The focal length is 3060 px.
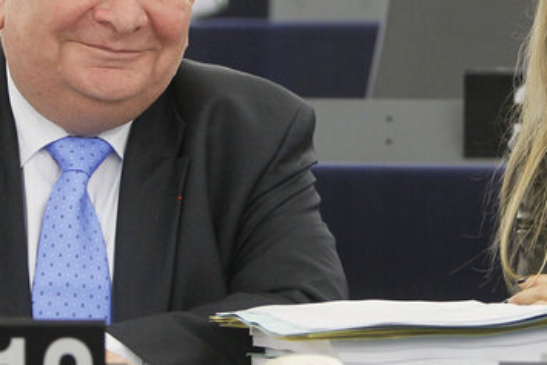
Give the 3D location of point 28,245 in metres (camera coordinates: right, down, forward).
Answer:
(-0.28, 0.07, 3.55)

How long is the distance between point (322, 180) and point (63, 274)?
0.91 meters

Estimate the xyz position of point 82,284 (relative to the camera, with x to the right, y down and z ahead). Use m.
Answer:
(-0.22, 0.12, 3.55)

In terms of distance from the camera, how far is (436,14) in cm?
557

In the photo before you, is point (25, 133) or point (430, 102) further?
point (430, 102)

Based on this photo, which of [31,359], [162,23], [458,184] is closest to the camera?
[31,359]

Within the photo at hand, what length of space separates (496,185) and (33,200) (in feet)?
3.44

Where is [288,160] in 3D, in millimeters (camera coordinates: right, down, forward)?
(19, -26, 3728)

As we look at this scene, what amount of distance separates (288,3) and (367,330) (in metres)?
3.94

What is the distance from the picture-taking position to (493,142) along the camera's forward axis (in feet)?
16.0

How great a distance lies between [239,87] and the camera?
3791mm

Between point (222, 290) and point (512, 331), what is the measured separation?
2.19 ft

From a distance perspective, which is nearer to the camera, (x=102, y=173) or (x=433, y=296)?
(x=102, y=173)

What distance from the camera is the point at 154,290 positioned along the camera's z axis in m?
3.55

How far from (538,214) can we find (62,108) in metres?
0.66

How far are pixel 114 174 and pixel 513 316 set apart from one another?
0.78 m

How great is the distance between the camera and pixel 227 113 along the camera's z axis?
3.73 meters

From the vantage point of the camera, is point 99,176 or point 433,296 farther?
point 433,296

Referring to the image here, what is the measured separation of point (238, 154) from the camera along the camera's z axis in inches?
145

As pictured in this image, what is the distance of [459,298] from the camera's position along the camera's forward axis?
4.50 m

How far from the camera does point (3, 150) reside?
3.59m

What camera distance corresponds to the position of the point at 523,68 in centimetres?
489

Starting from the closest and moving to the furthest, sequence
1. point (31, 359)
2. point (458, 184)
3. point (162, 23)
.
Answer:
point (31, 359) < point (162, 23) < point (458, 184)
